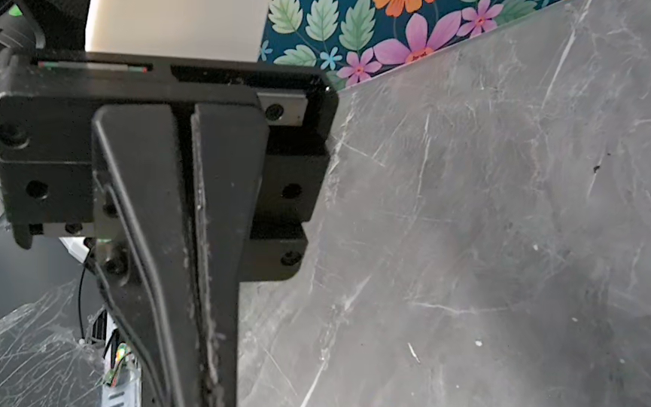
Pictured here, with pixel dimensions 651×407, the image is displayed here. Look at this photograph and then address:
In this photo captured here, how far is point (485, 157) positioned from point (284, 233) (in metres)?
0.45

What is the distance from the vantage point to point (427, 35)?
0.78 meters

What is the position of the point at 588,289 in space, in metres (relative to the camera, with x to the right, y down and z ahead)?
(0.205, 0.066, 0.469)

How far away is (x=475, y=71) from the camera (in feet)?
2.20

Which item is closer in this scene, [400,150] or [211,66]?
[211,66]

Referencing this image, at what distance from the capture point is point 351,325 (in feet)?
1.59

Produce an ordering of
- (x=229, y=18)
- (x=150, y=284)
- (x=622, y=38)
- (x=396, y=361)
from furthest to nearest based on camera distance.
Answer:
(x=622, y=38)
(x=396, y=361)
(x=229, y=18)
(x=150, y=284)

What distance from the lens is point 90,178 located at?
136mm

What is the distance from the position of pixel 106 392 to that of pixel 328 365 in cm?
22.3

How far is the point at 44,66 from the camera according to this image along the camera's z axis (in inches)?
4.89

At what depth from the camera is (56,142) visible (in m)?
0.12

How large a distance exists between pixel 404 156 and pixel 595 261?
0.21m

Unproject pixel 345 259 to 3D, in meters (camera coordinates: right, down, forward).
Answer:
(0.015, 0.054, 0.532)

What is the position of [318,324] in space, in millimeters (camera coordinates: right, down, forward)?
(-10, 108, 490)

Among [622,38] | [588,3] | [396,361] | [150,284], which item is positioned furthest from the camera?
[588,3]

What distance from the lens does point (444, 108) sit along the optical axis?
2.115 feet

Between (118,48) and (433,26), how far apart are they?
69.9 cm

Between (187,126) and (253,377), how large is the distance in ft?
1.24

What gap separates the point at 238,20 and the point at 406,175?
466 mm

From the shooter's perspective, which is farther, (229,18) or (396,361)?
(396,361)

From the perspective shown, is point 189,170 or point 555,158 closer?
point 189,170

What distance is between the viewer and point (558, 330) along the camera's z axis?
45.0 cm

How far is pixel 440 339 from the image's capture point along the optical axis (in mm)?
461
